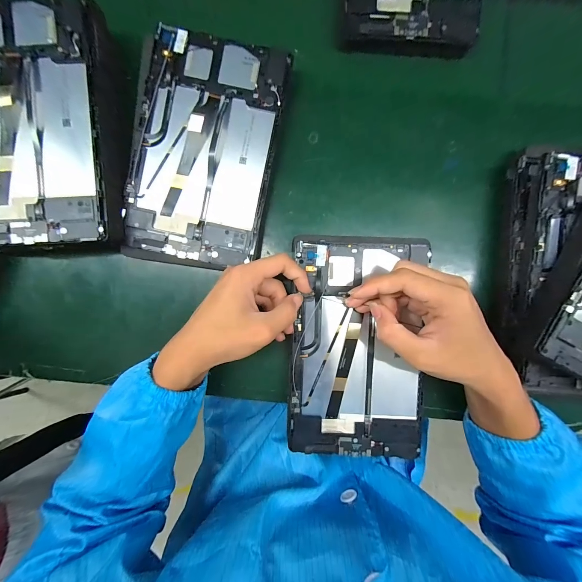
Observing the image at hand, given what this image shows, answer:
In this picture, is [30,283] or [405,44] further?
[30,283]

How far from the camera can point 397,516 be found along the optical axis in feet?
0.95

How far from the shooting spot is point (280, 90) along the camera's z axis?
29.3cm

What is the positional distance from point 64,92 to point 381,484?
1.806ft

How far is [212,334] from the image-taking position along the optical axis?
0.25 meters

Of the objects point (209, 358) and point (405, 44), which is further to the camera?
point (405, 44)

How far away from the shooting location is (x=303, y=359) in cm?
30.7

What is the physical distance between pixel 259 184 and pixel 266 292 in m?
0.12

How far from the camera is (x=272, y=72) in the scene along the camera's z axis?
291 mm

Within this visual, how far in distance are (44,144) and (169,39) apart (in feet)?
0.56

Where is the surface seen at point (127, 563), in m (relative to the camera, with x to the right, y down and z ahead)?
(-0.136, 0.226, 0.224)

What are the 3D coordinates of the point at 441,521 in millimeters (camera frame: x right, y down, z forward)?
(142, 217, 253)

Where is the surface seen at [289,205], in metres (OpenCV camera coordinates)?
(-0.002, -0.104, 0.326)

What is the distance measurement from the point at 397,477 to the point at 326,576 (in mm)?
133

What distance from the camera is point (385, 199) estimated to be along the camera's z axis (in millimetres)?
327

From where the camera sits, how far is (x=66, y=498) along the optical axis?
258 millimetres

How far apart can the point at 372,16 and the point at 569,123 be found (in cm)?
25.9

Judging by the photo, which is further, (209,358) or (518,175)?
(518,175)

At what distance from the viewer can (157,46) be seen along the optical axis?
290mm

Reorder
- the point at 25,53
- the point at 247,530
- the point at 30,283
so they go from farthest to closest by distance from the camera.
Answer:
the point at 30,283, the point at 25,53, the point at 247,530

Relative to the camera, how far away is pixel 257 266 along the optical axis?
261mm

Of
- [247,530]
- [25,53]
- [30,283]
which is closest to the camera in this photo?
[247,530]

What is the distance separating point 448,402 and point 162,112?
470 millimetres
